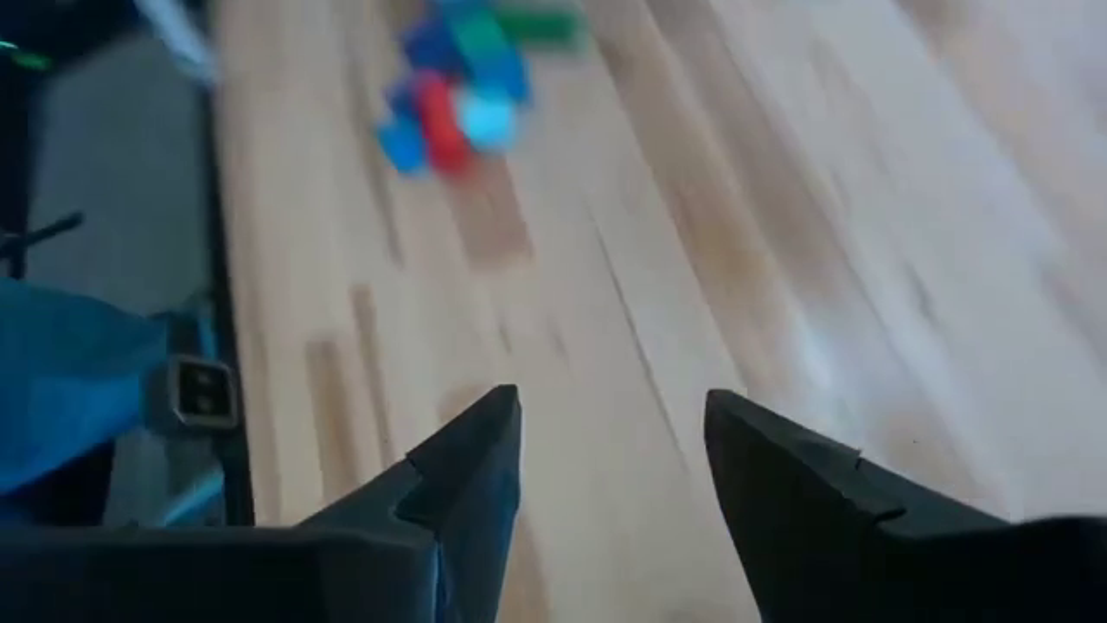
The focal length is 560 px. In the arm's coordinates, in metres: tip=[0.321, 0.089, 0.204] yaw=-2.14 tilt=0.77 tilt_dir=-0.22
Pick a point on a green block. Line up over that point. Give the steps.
Green block: pixel (478, 33)
Going straight down, the gripper lands at: (703, 480)
Gap right in the picture ≈ -0.125 m
Gap up in the picture ≈ 0.298 m
Picture right, in the arm's axes = (cos(yaw), sin(yaw)) = (cos(-2.14), sin(-2.14)) = (-0.539, -0.842)
Picture up, in the arm's axes = (-sin(yaw), cos(yaw)) = (0.842, -0.539)
Move = gap right × picture right + gap up × picture up = -0.125 × (-0.539, -0.842) + 0.298 × (0.842, -0.539) = (0.318, -0.055) m
Target = tip + move = (0.321, 0.089) + (0.318, -0.055) = (0.639, 0.034) m
Length of the move = √(0.318² + (-0.055)²) = 0.323 m
Lined up to begin with (within 0.02 m)? 0.323 ≥ 0.02, so no
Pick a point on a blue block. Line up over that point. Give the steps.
Blue block: pixel (402, 139)
Going straight down, the gripper lands at: (703, 480)
Gap right in the picture ≈ -0.185 m
Gap up in the picture ≈ 0.232 m
Picture right, in the arm's axes = (cos(yaw), sin(yaw)) = (cos(-2.14), sin(-2.14)) = (-0.539, -0.842)
Picture up, in the arm's axes = (-sin(yaw), cos(yaw)) = (0.842, -0.539)
Move = gap right × picture right + gap up × picture up = -0.185 × (-0.539, -0.842) + 0.232 × (0.842, -0.539) = (0.295, 0.031) m
Target = tip + move = (0.321, 0.089) + (0.295, 0.031) = (0.616, 0.120) m
Length of the move = √(0.295² + 0.031²) = 0.297 m
Lined up to begin with (within 0.02 m)? 0.297 ≥ 0.02, so no
